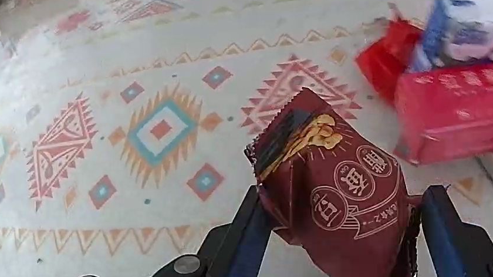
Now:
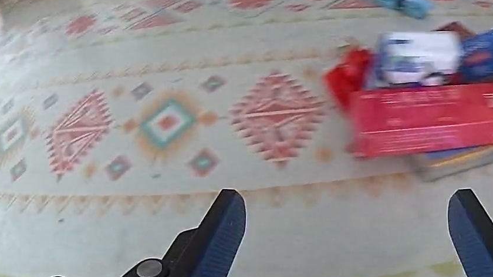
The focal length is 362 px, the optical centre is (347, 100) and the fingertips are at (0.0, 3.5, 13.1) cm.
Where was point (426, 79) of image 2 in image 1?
out of view
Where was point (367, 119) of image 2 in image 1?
[426, 110]
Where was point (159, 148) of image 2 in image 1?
[151, 164]
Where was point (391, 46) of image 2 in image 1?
[452, 8]
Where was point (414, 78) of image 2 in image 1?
[479, 52]
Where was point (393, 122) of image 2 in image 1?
[459, 113]
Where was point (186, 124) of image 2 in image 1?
[184, 131]
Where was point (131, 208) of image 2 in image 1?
[117, 244]
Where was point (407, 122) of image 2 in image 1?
[476, 112]
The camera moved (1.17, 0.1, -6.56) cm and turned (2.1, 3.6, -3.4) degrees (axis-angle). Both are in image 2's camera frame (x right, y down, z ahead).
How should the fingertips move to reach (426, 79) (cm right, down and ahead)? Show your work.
Match in image 1: out of view, so can't triangulate
Depth by eye: about 24.5 cm
Right of the camera: about 5.5 cm
Down from the camera: about -1.4 cm
Offset = (right, down, depth) - fingertips = (5.5, -1.4, 24.5) - (0.0, 3.5, 13.1) = (5.5, -4.9, 11.4) cm
Would closing now pinch that exact spot? no
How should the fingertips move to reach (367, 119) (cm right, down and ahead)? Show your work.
Match in image 1: (426, 110)
Lens distortion: small
With the camera's turn undone = (426, 110) rotated by (-2.1, -3.6, 3.4) degrees = (401, 127)
Shift in x = 401 - 367 = 34 px
Pixels from centre = 401 - 347 = 54 px
Depth = (focal length * move right - pixels from centre * move ahead) / shift = (362 * 1.17 - 54 * (-6.56)) / 34 = (423.54 - (-354.24)) / 34 = 777.78 / 34 = 22.9 cm
Right of the camera = (x - centre x) * depth / focal length = (367 - 347) * 22.9 / 362 = 1.3 cm
Down from the camera = (y - centre y) * depth / focal length = (119 - 100) * 22.9 / 362 = 1.2 cm
Offset = (right, down, depth) - fingertips = (1.3, 1.2, 22.9) - (0.0, 3.5, 13.1) = (1.3, -2.3, 9.8) cm
Would closing now pinch that exact spot? no
